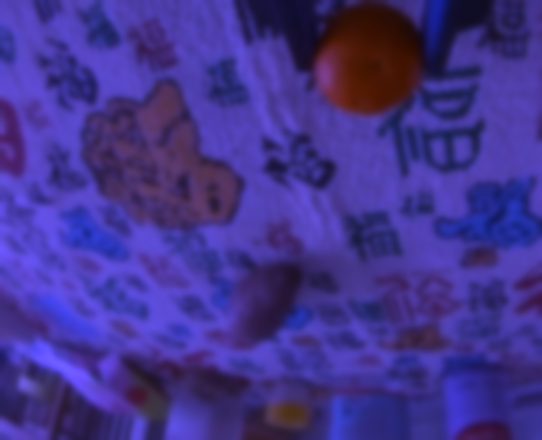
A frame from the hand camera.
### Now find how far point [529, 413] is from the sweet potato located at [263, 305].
Best guess: 2656 millimeters.

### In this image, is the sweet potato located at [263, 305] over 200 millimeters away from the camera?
Yes.

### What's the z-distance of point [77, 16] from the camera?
Depth: 151 millimeters.

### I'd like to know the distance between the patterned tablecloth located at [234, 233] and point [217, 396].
Roughly 275 millimeters.

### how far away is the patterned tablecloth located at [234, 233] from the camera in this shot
Somewhere near 238 millimeters.

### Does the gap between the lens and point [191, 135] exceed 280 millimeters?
No.

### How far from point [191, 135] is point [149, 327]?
I'd say 252 millimeters.

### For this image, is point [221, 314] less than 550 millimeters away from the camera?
Yes.

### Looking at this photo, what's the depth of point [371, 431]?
Roughly 340 millimeters from the viewpoint.

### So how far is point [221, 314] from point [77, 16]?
The distance is about 237 millimeters.

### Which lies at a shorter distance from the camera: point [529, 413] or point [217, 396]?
point [217, 396]

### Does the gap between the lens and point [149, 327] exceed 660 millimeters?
No.

